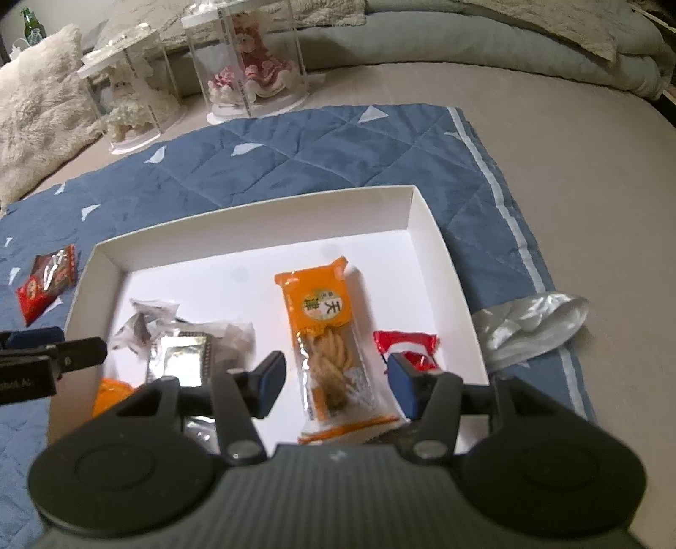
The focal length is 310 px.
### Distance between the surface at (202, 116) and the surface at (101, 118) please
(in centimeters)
Approx. 33 centimeters

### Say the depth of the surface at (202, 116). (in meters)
Approx. 0.50 meters

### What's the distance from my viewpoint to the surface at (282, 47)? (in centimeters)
Approx. 40 centimeters

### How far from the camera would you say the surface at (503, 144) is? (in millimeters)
Approx. 364 millimeters

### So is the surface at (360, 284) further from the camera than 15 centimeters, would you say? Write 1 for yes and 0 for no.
1

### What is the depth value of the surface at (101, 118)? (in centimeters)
Approx. 52 centimeters

